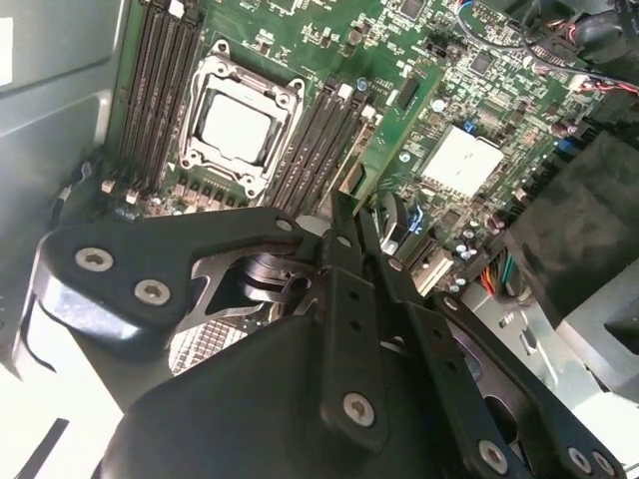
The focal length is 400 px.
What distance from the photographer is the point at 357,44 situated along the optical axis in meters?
0.257

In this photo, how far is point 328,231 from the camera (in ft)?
0.423

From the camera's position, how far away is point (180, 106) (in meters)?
0.289

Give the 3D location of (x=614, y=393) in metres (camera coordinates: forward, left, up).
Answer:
(0.205, -0.155, -0.083)

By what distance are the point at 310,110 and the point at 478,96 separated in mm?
116

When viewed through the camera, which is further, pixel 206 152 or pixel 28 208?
pixel 206 152

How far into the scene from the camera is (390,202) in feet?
0.909

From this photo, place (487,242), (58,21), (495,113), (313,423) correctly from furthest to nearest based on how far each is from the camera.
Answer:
(487,242) > (495,113) > (58,21) > (313,423)

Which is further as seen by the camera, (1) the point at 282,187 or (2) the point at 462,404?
(1) the point at 282,187

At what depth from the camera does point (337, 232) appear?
13.1 centimetres

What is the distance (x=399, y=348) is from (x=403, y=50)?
221 mm

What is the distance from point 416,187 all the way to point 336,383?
26.0 centimetres

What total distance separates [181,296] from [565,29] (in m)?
0.275

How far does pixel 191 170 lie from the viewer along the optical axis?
0.316 m

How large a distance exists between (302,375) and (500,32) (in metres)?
0.259

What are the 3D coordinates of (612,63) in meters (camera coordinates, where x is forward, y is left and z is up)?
(0.248, -0.186, 0.110)

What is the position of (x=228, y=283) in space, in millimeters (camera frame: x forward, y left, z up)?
(110, 25, -13)

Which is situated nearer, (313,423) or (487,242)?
(313,423)

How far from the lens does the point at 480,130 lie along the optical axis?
280mm

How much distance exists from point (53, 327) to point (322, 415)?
2.02 inches

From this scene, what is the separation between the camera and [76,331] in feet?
0.231

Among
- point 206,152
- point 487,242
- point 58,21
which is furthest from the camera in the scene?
point 487,242

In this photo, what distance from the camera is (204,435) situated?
58mm
